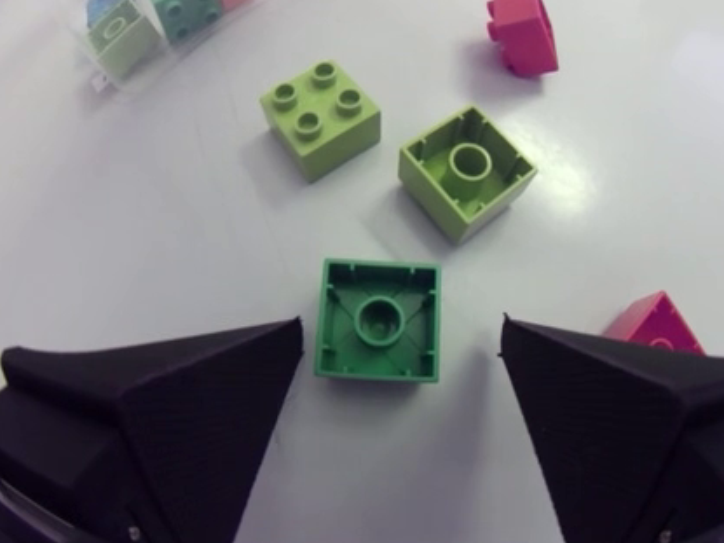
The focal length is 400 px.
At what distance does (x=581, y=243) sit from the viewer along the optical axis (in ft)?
0.42

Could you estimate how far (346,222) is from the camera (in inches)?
5.24

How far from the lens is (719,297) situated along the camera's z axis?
11.7cm

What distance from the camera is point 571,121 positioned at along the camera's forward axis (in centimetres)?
14.1

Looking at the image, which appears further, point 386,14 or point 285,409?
point 386,14

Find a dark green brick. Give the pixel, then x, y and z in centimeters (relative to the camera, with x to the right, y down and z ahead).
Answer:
(377, 322), at (0.4, 1.4, 11.0)

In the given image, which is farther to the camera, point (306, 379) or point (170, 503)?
point (306, 379)

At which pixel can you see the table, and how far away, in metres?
(696,149), 0.136 metres

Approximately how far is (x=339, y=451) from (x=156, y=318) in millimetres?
77

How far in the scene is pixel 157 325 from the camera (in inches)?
4.98

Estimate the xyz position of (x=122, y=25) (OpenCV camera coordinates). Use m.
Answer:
(-0.117, -0.109, 0.134)

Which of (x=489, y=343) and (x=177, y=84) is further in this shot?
(x=177, y=84)

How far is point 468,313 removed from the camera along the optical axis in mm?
124

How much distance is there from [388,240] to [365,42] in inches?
3.70

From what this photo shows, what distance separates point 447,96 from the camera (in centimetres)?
14.5

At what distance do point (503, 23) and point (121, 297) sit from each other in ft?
0.59

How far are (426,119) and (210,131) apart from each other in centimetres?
8.7

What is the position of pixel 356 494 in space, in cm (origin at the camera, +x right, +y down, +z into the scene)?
(-0.3, 7.1, 11.1)

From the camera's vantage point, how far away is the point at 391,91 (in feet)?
0.48
